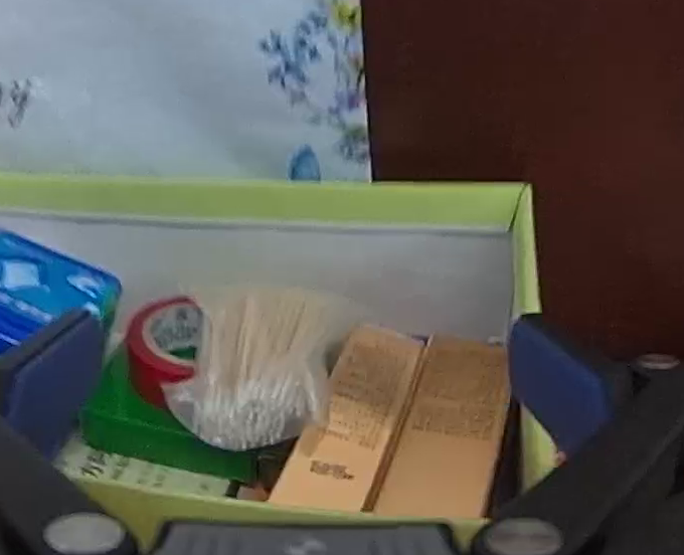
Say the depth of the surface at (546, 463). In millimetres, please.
157 millimetres
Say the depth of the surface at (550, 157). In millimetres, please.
290 millimetres
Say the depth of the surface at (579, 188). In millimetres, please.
294 millimetres
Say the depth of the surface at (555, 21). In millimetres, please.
261 millimetres
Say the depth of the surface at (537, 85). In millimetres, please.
275 millimetres
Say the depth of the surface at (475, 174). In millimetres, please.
299 millimetres
